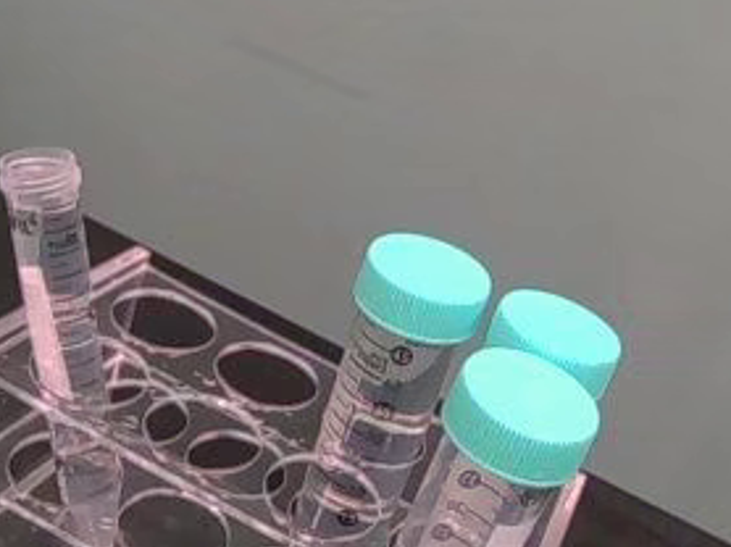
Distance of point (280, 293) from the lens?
35 in.

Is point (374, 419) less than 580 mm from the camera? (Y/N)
Y

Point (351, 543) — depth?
Roughly 11 in from the viewpoint.

